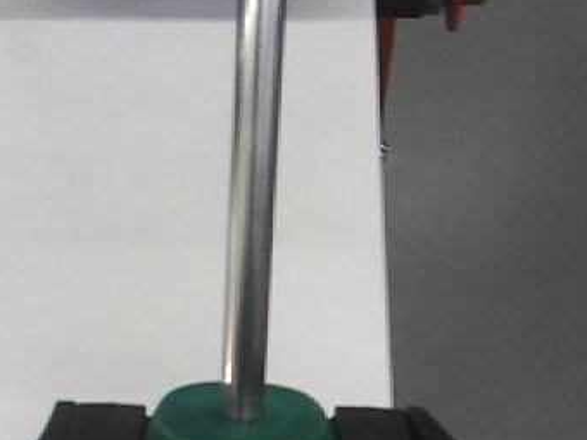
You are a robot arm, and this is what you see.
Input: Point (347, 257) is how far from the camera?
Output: 646 mm
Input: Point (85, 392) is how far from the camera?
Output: 555 mm
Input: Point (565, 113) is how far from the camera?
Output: 1956 mm
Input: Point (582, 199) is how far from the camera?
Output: 1758 mm
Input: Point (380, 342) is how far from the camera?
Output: 587 mm
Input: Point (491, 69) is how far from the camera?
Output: 2078 mm
